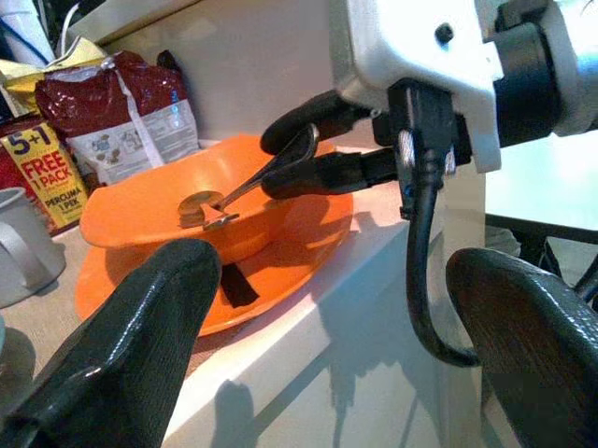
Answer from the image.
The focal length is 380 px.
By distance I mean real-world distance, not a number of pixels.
### For the log: distance between the point at (422, 375) and the point at (363, 177)? Use a full sentence.
The direct distance between the point at (422, 375) and the point at (363, 177) works out to 0.307m.

### For the log: distance between the point at (177, 389) and the point at (127, 306)? Use a full sentence.
The direct distance between the point at (177, 389) and the point at (127, 306) works out to 0.024m.

### For the log: distance between the point at (167, 132) and the point at (49, 130)? Use a full sentence.
The direct distance between the point at (167, 132) and the point at (49, 130) works out to 0.130m.

### Let me know the depth of the point at (177, 389). Use a full sentence.
The camera's distance to the point at (177, 389) comes out to 0.079m.

### Identify whichever of the point at (363, 177) and the point at (422, 375) lies farther from the camera. Use a full sentence.
Of the point at (363, 177) and the point at (422, 375), the more distant from the viewpoint is the point at (422, 375).

### Please tell me whether the point at (167, 132) or the point at (49, 130) is farther from the camera. Use a full sentence.
As for the point at (167, 132) and the point at (49, 130), the farther away is the point at (167, 132).

### I need to know which is nearer the camera, the point at (127, 306) or the point at (459, 99). Use a full sentence.
In the depth comparison of the point at (127, 306) and the point at (459, 99), the closer one is the point at (127, 306).

